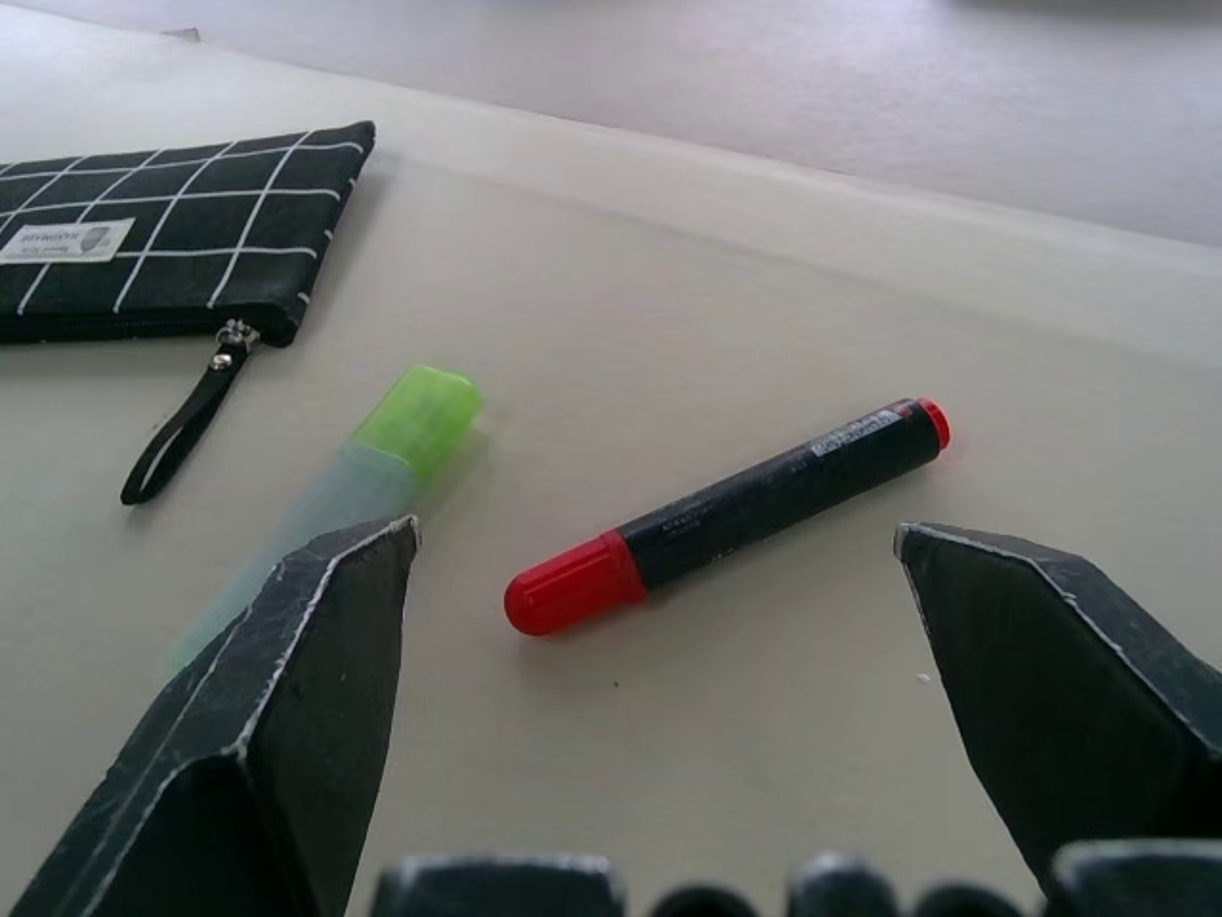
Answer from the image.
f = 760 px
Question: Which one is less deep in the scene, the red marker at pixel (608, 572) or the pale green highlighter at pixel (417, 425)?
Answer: The red marker

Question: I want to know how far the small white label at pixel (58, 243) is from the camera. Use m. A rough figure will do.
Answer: Approximately 0.30 meters

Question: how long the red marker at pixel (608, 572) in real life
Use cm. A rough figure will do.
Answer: Approximately 12 centimeters

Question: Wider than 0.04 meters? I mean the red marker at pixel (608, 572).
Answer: No

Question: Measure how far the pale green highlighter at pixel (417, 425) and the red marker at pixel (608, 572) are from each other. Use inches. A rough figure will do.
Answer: Approximately 3 inches

